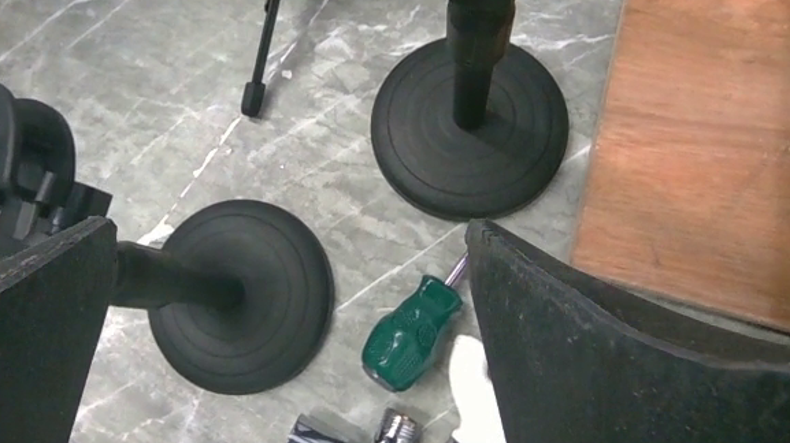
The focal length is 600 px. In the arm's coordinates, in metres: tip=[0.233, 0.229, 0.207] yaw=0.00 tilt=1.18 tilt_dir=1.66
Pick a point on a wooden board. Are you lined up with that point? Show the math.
Wooden board: at (693, 222)
Going straight down, the gripper lands at: (378, 292)
Error right in the image ≈ 0.162 m
Error up in the image ≈ 0.030 m
Image right, in the arm's axes = (cos(yaw), sin(yaw)) = (cos(0.00), sin(0.00)) = (1.000, 0.000)
Image up, in the arm's axes = (-sin(yaw), cos(yaw)) = (0.000, 1.000)
Move = error right × image right + error up × image up = 0.162 × (1.000, 0.000) + 0.030 × (0.000, 1.000) = (0.162, 0.030) m
New position = tip + move = (0.233, 0.229) + (0.162, 0.030) = (0.395, 0.259) m
Distance to move = √(0.162² + 0.030²) = 0.165 m
Lined up (within 0.02 m)? 0.165 ≥ 0.02, so no
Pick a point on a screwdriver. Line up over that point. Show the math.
Screwdriver: at (399, 354)
Going straight down, the gripper lands at: (378, 292)
Error right in the image ≈ 0.013 m
Error up in the image ≈ -0.033 m
Image right, in the arm's axes = (cos(yaw), sin(yaw)) = (cos(0.00), sin(0.00)) = (1.000, 0.000)
Image up, in the arm's axes = (-sin(yaw), cos(yaw)) = (0.000, 1.000)
Move = error right × image right + error up × image up = 0.013 × (1.000, 0.000) + (-0.033) × (0.000, 1.000) = (0.013, -0.033) m
New position = tip + move = (0.233, 0.229) + (0.013, -0.033) = (0.246, 0.196) m
Distance to move = √(0.013² + (-0.033)²) = 0.035 m
Already lined up (within 0.02 m)? 0.035 ≥ 0.02, so no
